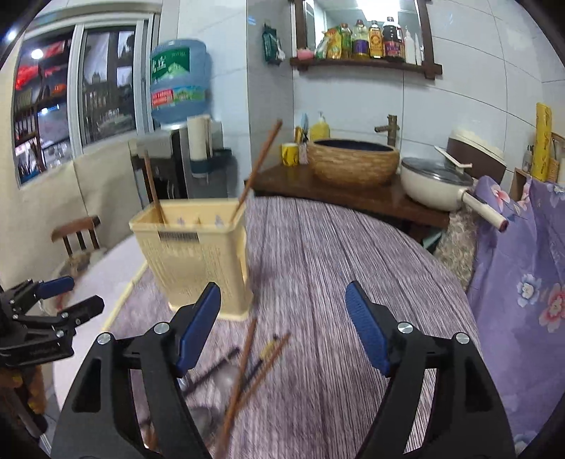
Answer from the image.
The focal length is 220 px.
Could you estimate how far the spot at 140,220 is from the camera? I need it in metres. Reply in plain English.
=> The distance from the camera to the spot at 140,220 is 0.237 meters.
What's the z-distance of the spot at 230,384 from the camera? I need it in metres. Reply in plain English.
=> Seen from the camera, the spot at 230,384 lies at a depth of 0.201 meters.
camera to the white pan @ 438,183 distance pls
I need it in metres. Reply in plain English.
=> Relative to the camera, the white pan @ 438,183 sits at a depth of 0.513 meters.
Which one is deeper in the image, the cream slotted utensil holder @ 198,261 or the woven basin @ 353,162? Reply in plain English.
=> Between the woven basin @ 353,162 and the cream slotted utensil holder @ 198,261, the one lying at greater depth is the woven basin.
